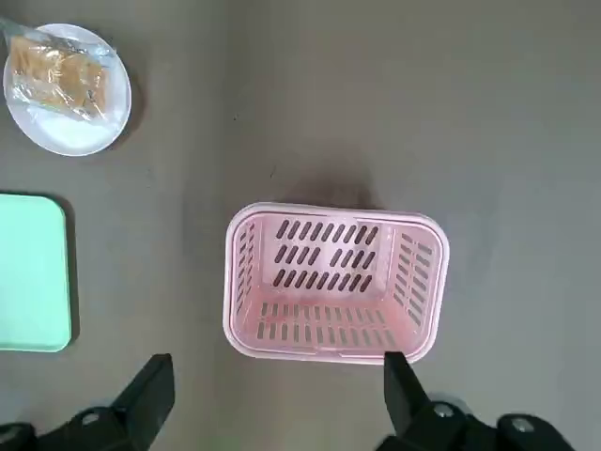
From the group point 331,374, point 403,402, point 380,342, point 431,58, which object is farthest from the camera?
point 331,374

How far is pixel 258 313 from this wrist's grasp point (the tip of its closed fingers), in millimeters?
411

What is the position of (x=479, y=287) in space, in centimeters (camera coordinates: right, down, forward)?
(30.2, 10.2, 61.5)

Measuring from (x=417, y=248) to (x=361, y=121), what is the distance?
0.212 metres

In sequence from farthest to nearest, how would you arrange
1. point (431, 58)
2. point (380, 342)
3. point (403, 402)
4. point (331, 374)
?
1. point (331, 374)
2. point (431, 58)
3. point (380, 342)
4. point (403, 402)

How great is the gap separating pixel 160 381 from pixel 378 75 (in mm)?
535

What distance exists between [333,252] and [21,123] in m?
0.520

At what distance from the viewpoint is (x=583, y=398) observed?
657mm

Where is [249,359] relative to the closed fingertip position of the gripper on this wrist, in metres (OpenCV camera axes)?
(-0.083, 0.177, 0.479)

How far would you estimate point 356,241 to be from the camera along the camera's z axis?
60.1cm

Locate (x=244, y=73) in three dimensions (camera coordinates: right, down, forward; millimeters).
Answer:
(-86, -232, 547)

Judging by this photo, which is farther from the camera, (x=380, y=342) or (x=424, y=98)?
(x=424, y=98)

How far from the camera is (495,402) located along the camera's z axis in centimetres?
65.7

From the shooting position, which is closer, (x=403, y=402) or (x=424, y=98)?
(x=403, y=402)

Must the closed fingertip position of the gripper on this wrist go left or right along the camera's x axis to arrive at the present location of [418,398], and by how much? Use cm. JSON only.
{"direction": "right", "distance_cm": 4.2}

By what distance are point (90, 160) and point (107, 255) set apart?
15.5cm

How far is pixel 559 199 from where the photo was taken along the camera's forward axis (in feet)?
1.933

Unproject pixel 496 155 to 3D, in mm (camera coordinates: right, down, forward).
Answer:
(309, -114, 575)

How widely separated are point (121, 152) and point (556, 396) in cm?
86.1

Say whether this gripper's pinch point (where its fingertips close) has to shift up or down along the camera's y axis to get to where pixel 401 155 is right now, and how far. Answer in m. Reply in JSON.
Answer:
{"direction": "up", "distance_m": 0.168}

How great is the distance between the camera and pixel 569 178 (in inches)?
22.95

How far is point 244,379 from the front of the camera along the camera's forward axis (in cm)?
64.2

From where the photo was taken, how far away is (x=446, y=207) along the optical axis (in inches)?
23.20

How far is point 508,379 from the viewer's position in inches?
25.52

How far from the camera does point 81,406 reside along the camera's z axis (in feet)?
2.123

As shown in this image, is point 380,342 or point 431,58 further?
point 431,58

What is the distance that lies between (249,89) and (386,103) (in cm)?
21.1
